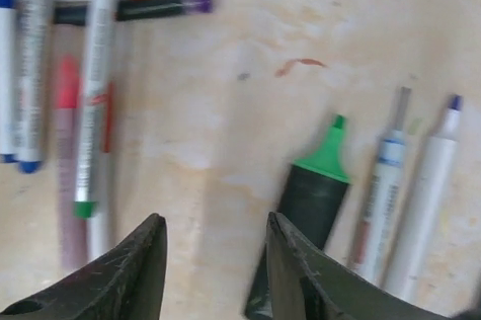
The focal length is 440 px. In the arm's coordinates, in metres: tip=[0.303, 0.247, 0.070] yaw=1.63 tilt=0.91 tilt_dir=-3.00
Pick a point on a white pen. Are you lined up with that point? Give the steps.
White pen: at (442, 144)
Where the gripper would land, going straight down: (231, 210)
Offset right in the image ≈ 0.092 m
Offset up in the image ≈ 0.031 m
Image right, in the arm's axes = (cos(yaw), sin(yaw)) = (cos(1.63), sin(1.63)) = (-0.059, 0.998)
Image up, in the arm's axes = (-sin(yaw), cos(yaw)) = (-0.998, -0.059)
Move = offset right × image right + offset up × image up = 0.092 × (-0.059, 0.998) + 0.031 × (-0.998, -0.059) = (-0.036, 0.090) m
Target = tip + move = (0.303, 0.247) + (-0.036, 0.090) = (0.267, 0.337) m
Distance to move = √((-0.036)² + 0.090²) = 0.097 m
Lined up (within 0.02 m)? 0.097 ≥ 0.02, so no
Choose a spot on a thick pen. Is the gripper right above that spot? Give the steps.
Thick pen: at (95, 88)
Where the gripper would land, going straight down: (231, 210)
Offset right in the image ≈ -0.056 m
Offset up in the image ≈ 0.053 m
Image right, in the arm's axes = (cos(yaw), sin(yaw)) = (cos(1.63), sin(1.63)) = (-0.059, 0.998)
Image up, in the arm's axes = (-sin(yaw), cos(yaw)) = (-0.998, -0.059)
Move = offset right × image right + offset up × image up = -0.056 × (-0.059, 0.998) + 0.053 × (-0.998, -0.059) = (-0.050, -0.059) m
Target = tip + move = (0.303, 0.247) + (-0.050, -0.059) = (0.253, 0.188) m
Distance to move = √((-0.050)² + (-0.059)²) = 0.077 m
Lined up (within 0.02 m)? 0.077 ≥ 0.02, so no
